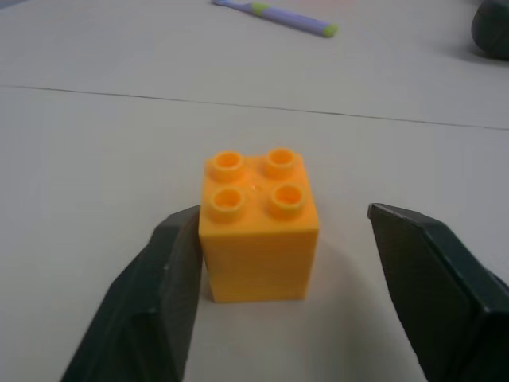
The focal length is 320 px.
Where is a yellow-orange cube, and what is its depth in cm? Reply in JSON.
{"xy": [258, 226], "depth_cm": 8.1}
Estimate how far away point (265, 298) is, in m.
0.105
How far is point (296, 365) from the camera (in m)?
0.090
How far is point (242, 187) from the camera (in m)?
0.092
